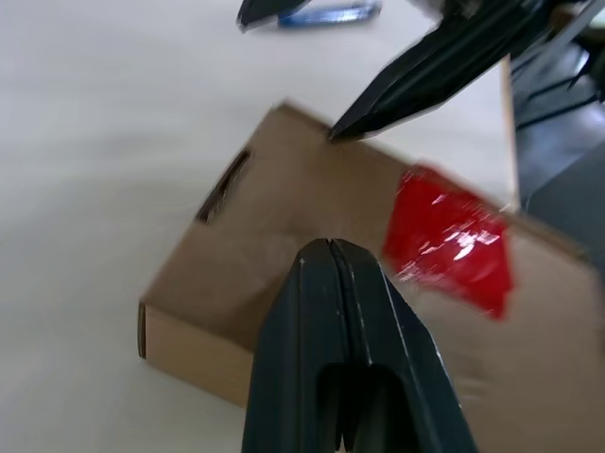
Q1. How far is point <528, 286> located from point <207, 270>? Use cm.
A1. ~10.7 centimeters

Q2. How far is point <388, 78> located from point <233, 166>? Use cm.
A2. ~6.2 centimeters

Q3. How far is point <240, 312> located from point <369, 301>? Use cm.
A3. ~3.8 centimeters

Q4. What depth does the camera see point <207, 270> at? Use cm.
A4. ~9.5 centimeters

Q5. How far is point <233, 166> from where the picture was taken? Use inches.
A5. ~4.8 inches

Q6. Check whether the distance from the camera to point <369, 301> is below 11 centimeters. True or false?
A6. True

